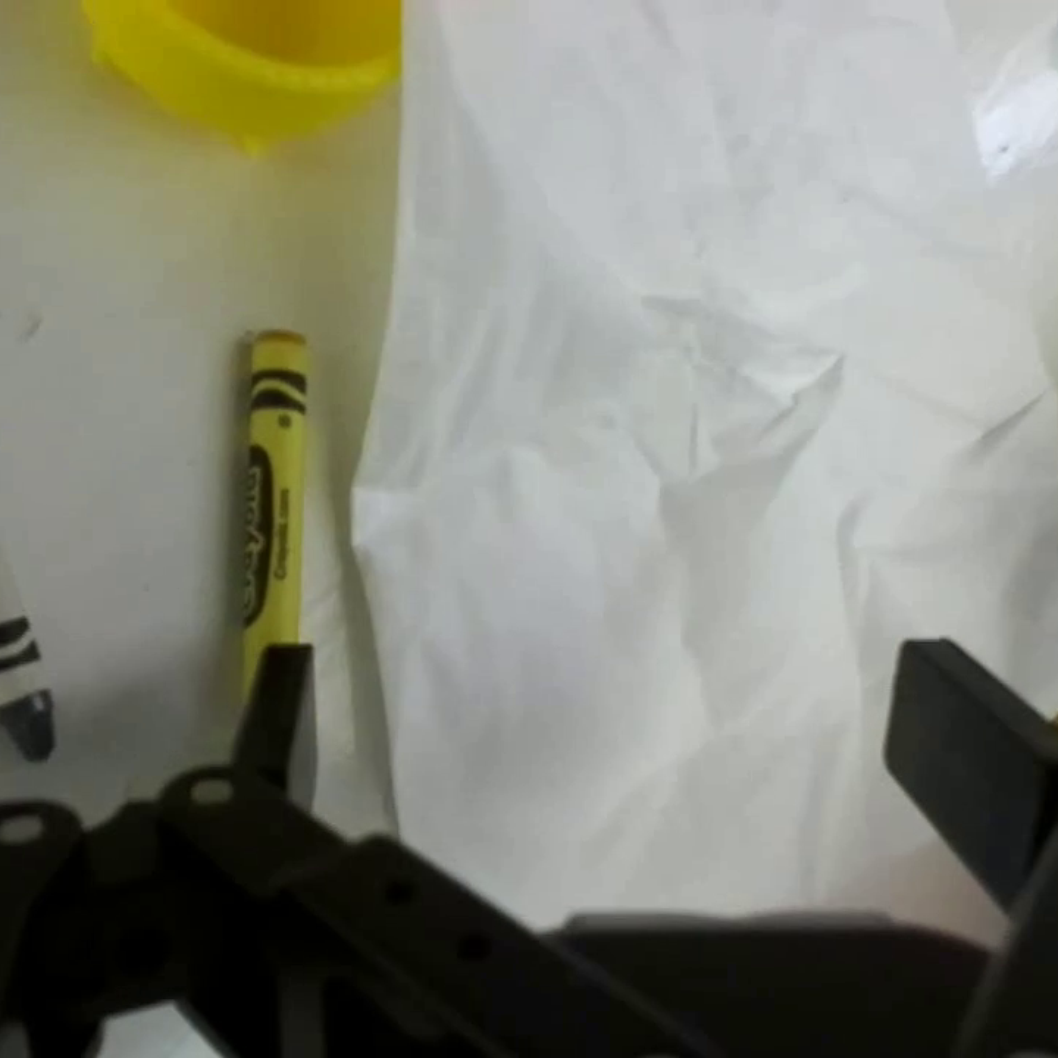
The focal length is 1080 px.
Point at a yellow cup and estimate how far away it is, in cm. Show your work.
Position in the image: (257, 68)
Opposite edges: (124, 74), (396, 74)
Size in the image = 396 - 124 = 272 px
Real size: about 4.0 cm
Distance from the camera = focal length * real size / size in the image = 1080 * 4.0 / 272 = 15.9 cm
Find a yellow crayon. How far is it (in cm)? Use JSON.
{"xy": [276, 350], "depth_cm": 17.4}
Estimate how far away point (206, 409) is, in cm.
17.5
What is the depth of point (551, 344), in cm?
20.5
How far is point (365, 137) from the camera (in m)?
0.195
